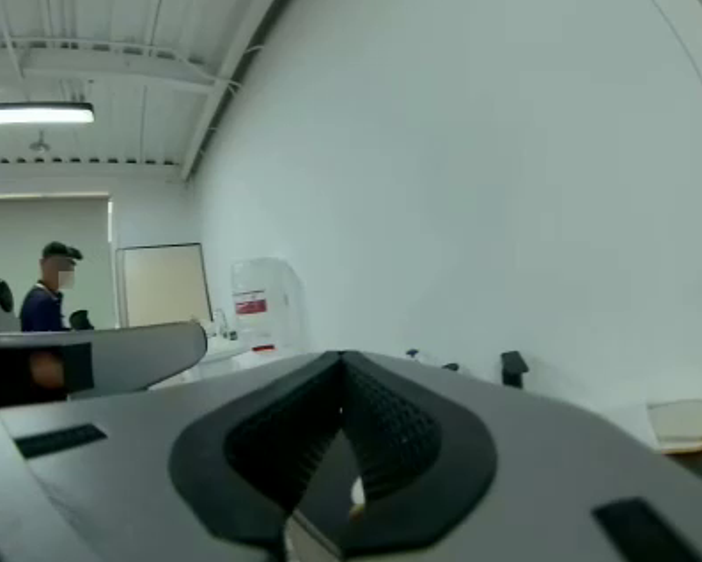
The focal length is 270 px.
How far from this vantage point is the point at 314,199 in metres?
1.076

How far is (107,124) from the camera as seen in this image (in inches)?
68.09

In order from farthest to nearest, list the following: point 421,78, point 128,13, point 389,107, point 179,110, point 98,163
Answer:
point 98,163
point 179,110
point 128,13
point 389,107
point 421,78

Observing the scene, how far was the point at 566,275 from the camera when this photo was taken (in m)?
0.474

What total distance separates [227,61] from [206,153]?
4.430 feet

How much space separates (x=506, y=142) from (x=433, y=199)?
9.23 inches

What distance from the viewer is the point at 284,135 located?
1.185 m

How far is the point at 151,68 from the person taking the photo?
1214 millimetres

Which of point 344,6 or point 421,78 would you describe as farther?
point 344,6

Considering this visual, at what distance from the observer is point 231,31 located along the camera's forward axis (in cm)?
120.6

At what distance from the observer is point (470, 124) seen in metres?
0.540

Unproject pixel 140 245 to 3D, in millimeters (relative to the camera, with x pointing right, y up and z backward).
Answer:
(-2508, 305, -2679)

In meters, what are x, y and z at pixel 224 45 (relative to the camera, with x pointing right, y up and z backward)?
(-0.930, 1.648, -1.314)

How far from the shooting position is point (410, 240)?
75.5 cm

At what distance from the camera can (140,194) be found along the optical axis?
8.771 feet

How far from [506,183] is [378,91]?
1.684 feet

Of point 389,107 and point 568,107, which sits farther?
point 389,107

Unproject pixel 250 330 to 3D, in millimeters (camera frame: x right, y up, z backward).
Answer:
(-470, -248, -1248)

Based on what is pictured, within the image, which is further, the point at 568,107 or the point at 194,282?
the point at 194,282

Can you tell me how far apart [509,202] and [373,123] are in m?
0.503

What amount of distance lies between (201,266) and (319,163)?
257.1 centimetres

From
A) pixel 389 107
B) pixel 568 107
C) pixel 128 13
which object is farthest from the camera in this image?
pixel 128 13

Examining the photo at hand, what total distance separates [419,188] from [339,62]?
641mm
